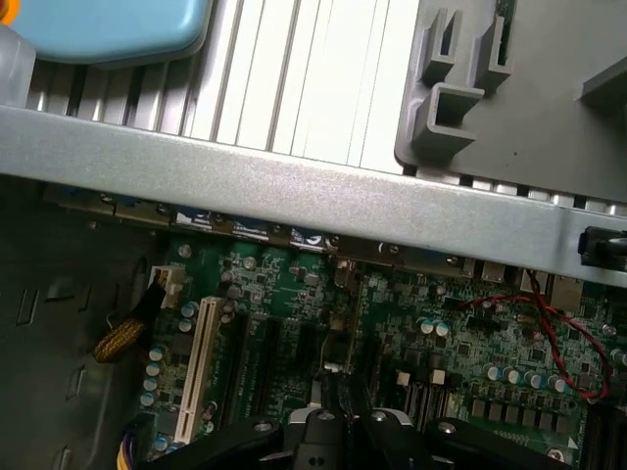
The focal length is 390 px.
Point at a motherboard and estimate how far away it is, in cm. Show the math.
Location: (258, 318)
Edges: (152, 347), (551, 354)
Apparent size = √((551 − 152)² + (354 − 347)²) = 399 px
Physical size ≈ 24.8 cm
Distance from the camera = focal length × physical size ÷ apparent size = 390 × 24.8 ÷ 399 = 24.2 cm
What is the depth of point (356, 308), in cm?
23.8
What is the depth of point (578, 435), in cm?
23.7
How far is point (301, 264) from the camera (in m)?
0.243
